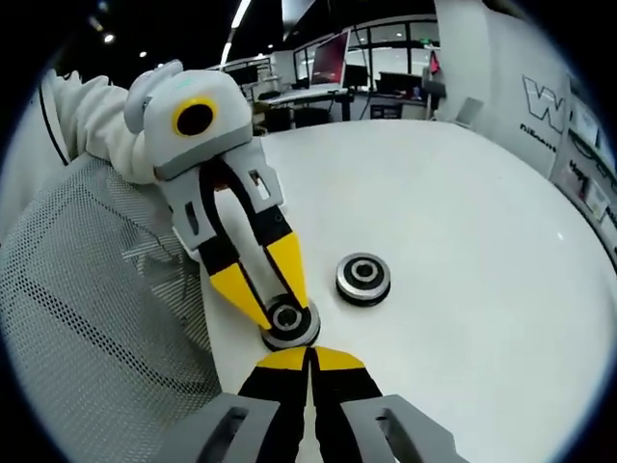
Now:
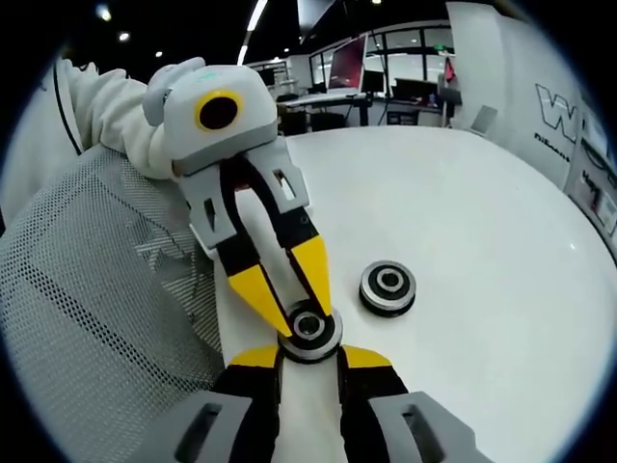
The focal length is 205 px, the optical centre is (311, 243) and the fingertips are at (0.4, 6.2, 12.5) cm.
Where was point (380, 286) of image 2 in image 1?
[354, 277]
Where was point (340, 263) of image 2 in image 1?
[317, 255]
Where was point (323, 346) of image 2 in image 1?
[301, 336]
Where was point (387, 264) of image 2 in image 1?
[361, 256]
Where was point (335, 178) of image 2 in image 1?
[313, 174]
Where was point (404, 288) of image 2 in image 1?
[378, 278]
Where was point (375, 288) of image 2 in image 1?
[350, 279]
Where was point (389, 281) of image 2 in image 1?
[364, 272]
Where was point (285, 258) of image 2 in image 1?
[263, 256]
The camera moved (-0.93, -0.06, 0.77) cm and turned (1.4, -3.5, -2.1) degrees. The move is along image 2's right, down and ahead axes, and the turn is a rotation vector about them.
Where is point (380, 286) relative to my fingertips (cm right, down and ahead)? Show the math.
In image 1: (354, 277)
Lens distortion: too large to triangulate
Depth by eye ≈ 13.5 cm
Right of the camera ≈ 4.8 cm
Down from the camera ≈ 3.0 cm
Offset = (right, down, depth) - fingertips = (4.8, 3.0, 13.5) - (0.4, 6.2, 12.5) = (4.4, -3.2, 1.0) cm
Would closing now pinch that exact spot? no
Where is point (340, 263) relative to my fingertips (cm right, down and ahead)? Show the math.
In image 1: (317, 255)
Lens distortion: small
With the camera's turn undone = (317, 255) rotated by (-1.4, 3.5, 2.1) degrees = (329, 261)
Disparity in x = 329 - 340 = -11 px
Pixels from centre = 329 - 311 = 18 px
Depth = (focal length × move right - pixels from centre × move ahead) / disparity = (205 × (-0.93) - 18 × 0.77) / (-11) = (-190.65 - 13.86) / (-11) = -204.51 / (-11) = 18.6 cm
Right of the camera = (x - centre x) × depth / focal length = (340 - 311) × 18.6 / 205 = 2.6 cm
Down from the camera = (y - centre y) × depth / focal length = (263 - 243) × 18.6 / 205 = 1.8 cm
Offset = (right, down, depth) - fingertips = (2.6, 1.8, 18.6) - (0.4, 6.2, 12.5) = (2.2, -4.4, 6.1) cm
Would closing now pinch that exact spot? no
